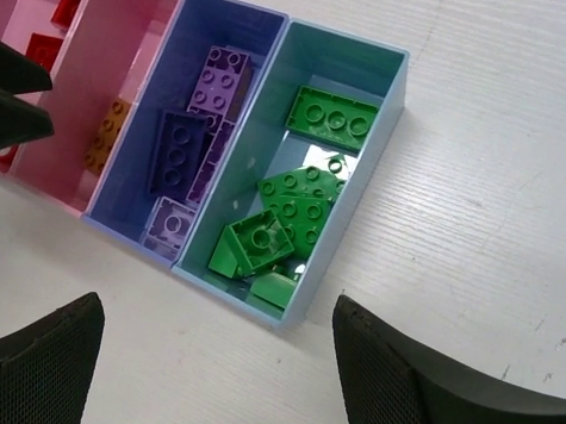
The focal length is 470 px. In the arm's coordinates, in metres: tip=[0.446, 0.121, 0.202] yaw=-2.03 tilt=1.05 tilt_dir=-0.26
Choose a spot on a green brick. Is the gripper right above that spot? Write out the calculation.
Green brick: pixel (329, 118)
Where the gripper would land: (296, 310)
Gap right in the picture ≈ 0.015 m
Gap up in the picture ≈ 0.132 m
Picture right, in the arm's axes = (cos(yaw), sin(yaw)) = (cos(-2.03), sin(-2.03)) = (-0.443, -0.896)
Picture up, in the arm's axes = (-sin(yaw), cos(yaw)) = (0.896, -0.443)
Move = gap right · picture right + gap up · picture up = 0.015 · (-0.443, -0.896) + 0.132 · (0.896, -0.443) = (0.112, -0.072) m
New position = tip + move = (0.446, 0.121) + (0.112, -0.072) = (0.558, 0.049) m
Length of the move = √(0.112² + (-0.072)²) = 0.133 m
Lined up (within 0.02 m)? 0.133 ≥ 0.02, so no
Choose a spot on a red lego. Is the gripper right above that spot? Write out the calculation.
Red lego: pixel (64, 2)
Where the gripper would land: (296, 310)
Gap right in the picture ≈ -0.198 m
Gap up in the picture ≈ 0.254 m
Picture right, in the arm's axes = (cos(yaw), sin(yaw)) = (cos(-2.03), sin(-2.03)) = (-0.443, -0.896)
Picture up, in the arm's axes = (-sin(yaw), cos(yaw)) = (0.896, -0.443)
Move = gap right · picture right + gap up · picture up = -0.198 · (-0.443, -0.896) + 0.254 · (0.896, -0.443) = (0.315, 0.065) m
New position = tip + move = (0.446, 0.121) + (0.315, 0.065) = (0.761, 0.186) m
Length of the move = √(0.315² + 0.065²) = 0.322 m
Lined up (within 0.02 m)? 0.322 ≥ 0.02, so no
